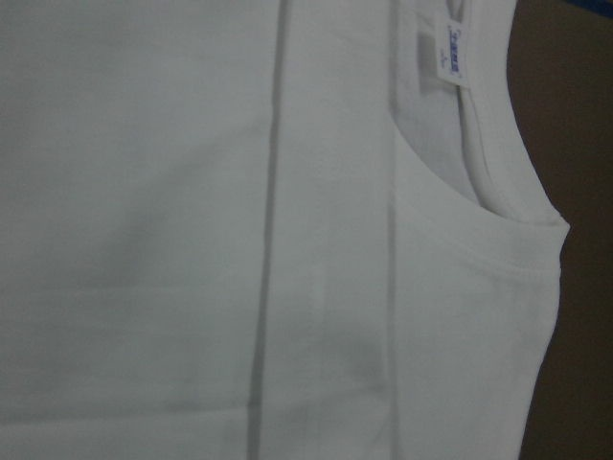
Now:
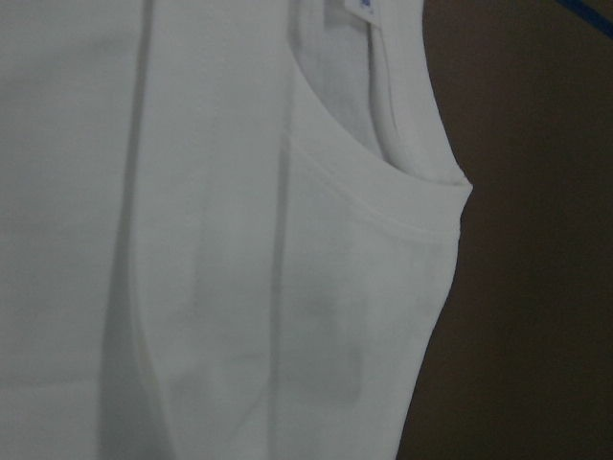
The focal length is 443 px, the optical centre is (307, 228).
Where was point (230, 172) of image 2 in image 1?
[346, 226]
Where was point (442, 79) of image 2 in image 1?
[529, 126]
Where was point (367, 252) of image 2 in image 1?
[471, 292]
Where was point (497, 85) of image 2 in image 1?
[585, 127]
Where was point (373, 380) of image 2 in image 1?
[485, 416]
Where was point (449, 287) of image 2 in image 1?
[554, 323]
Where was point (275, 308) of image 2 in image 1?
[391, 345]
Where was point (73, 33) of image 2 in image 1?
[222, 124]
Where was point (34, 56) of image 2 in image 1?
[195, 145]
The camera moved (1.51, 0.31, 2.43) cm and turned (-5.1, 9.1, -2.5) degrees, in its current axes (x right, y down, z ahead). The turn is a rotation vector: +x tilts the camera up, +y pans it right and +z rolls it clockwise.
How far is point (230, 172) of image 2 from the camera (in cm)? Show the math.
Same point in image 1: (346, 226)
Lens distortion: small
With the camera's turn undone = (346, 226) rotated by (5.1, -9.1, 2.5) degrees = (276, 187)
Parallax in x = 276 - 230 = 46 px
Pixels from centre = 276 - 307 = -31 px
Depth = (focal length * move right - pixels from centre * move ahead) / parallax = (443 * 1.51 - (-31) * 2.43) / 46 = (668.93 - (-75.33)) / 46 = 744.26 / 46 = 16.2 cm
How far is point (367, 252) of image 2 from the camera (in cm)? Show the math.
Same point in image 1: (471, 292)
Lens distortion: small
With the camera's turn undone = (471, 292) rotated by (5.1, -9.1, 2.5) degrees = (392, 255)
Parallax in x = 392 - 367 = 25 px
Pixels from centre = 392 - 307 = 85 px
Depth = (focal length * move right - pixels from centre * move ahead) / parallax = (443 * 1.51 - 85 * 2.43) / 25 = (668.93 - 206.55) / 25 = 462.38 / 25 = 18.5 cm
